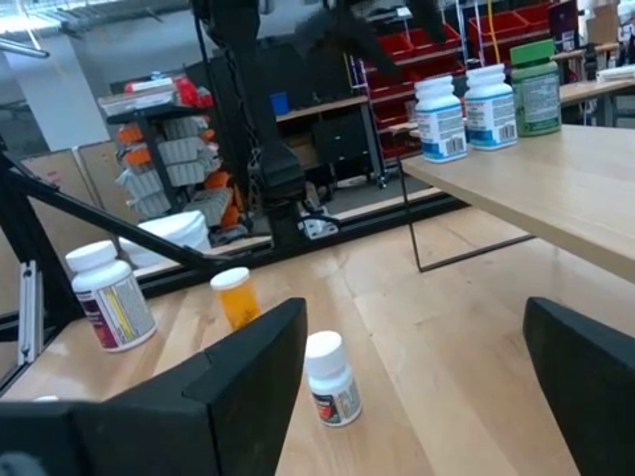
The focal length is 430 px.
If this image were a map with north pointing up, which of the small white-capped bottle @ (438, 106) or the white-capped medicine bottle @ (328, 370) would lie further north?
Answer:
the small white-capped bottle
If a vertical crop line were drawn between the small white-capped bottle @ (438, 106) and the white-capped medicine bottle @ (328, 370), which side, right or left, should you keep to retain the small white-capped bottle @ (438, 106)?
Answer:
right
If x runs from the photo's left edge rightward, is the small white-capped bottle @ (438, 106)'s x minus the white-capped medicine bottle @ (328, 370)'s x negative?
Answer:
no
